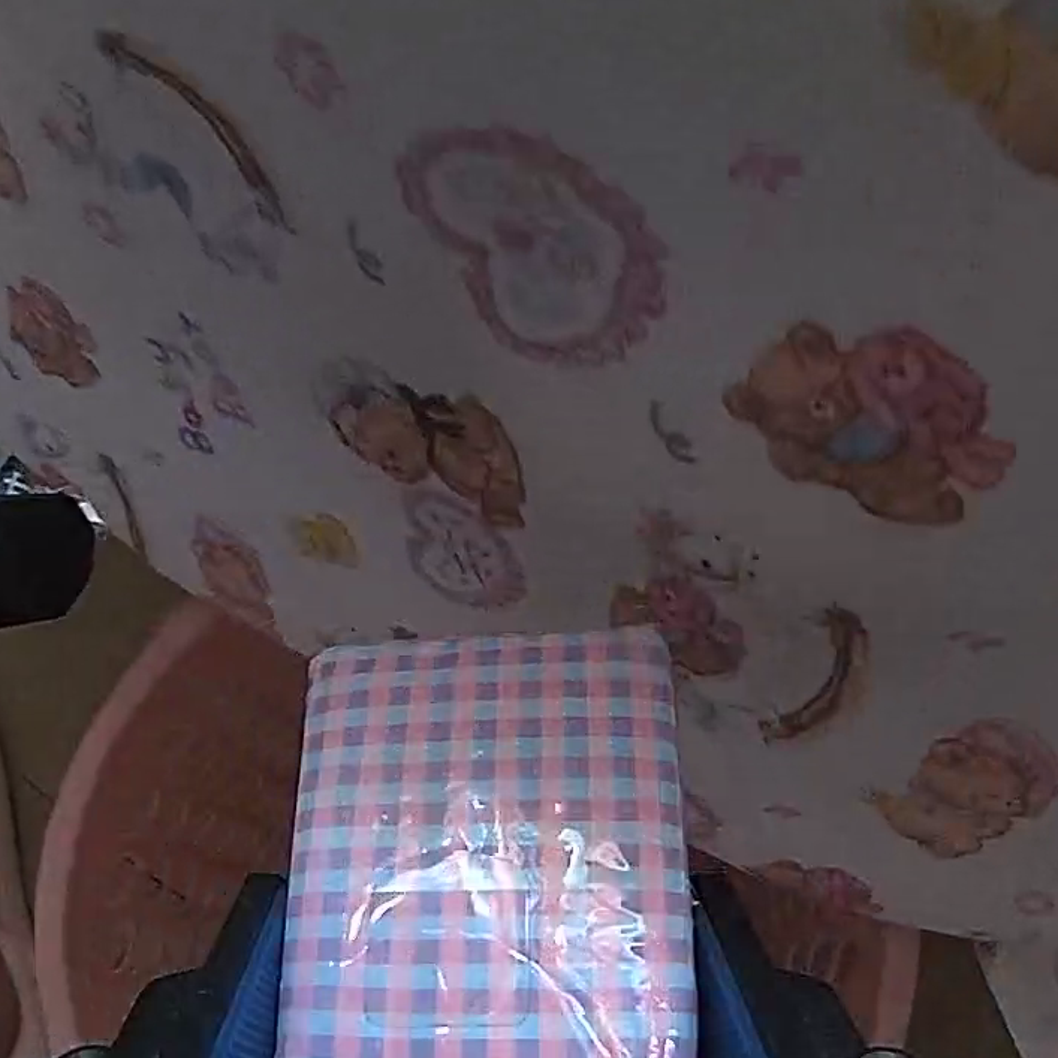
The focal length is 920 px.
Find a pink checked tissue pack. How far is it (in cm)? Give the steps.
Position in the image: (485, 956)
Opposite edges: (289, 903), (689, 903)
Apparent size = 689 - 289 = 400 px
Actual size ≈ 4.8 cm
Distance = focal length × actual size / apparent size = 920 × 4.8 / 400 = 11.0 cm
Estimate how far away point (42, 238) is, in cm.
14.5
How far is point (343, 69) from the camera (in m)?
0.085
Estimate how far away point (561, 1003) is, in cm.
9.7
